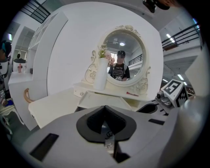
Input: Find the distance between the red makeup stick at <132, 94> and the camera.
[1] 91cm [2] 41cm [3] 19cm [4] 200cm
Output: [2]
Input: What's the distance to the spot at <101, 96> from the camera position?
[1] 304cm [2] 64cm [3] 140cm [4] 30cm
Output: [4]
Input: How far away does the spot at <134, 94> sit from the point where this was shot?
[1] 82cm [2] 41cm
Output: [2]
